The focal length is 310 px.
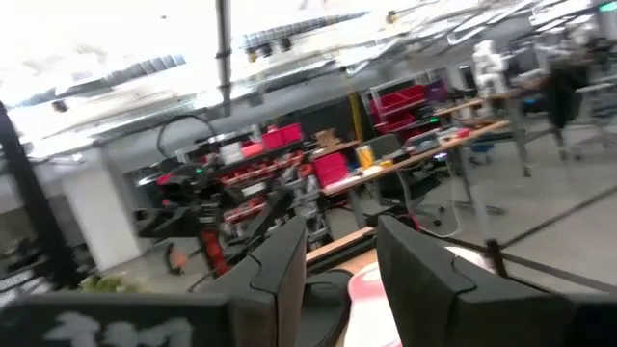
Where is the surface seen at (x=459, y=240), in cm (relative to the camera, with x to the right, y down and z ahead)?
(122.7, 53.7, 255.7)

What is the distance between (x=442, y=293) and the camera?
0.206ft

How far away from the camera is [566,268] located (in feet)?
5.813

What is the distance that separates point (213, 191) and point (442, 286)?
72.7 centimetres

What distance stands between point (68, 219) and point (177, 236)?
5.386m

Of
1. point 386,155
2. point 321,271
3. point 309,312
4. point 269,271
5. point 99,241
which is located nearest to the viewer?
point 269,271

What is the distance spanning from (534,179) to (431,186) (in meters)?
1.113

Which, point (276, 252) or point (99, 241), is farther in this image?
point (99, 241)

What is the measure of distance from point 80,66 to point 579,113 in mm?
5353

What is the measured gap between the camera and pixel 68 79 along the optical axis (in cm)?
355.4

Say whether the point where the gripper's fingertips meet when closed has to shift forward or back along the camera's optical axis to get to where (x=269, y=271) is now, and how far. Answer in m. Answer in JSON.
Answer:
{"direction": "back", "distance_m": 0.043}

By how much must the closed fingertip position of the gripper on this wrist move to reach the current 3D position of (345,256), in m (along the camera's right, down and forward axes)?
(0.081, 0.194, 0.704)

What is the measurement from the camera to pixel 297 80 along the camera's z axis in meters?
5.218

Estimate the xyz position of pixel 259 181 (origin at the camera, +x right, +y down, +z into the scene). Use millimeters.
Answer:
(-380, 48, 2350)

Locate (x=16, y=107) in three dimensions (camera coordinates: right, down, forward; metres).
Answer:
(-3.481, -0.804, 3.665)

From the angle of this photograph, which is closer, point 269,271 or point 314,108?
point 269,271

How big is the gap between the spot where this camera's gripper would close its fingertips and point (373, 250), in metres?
0.749

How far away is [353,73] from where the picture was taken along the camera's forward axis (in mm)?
5365

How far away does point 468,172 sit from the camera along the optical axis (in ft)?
10.126

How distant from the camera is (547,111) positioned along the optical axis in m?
3.378

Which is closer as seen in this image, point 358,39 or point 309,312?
point 309,312

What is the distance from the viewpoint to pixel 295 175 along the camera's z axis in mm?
2369

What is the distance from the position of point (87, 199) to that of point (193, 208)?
525.5cm

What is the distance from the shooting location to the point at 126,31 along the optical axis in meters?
3.184

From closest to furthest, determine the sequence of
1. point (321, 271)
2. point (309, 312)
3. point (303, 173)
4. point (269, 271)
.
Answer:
point (269, 271)
point (309, 312)
point (321, 271)
point (303, 173)

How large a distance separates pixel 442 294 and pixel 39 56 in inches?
170.48

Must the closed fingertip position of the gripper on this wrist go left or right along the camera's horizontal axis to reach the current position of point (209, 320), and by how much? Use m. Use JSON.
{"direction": "left", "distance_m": 0.022}
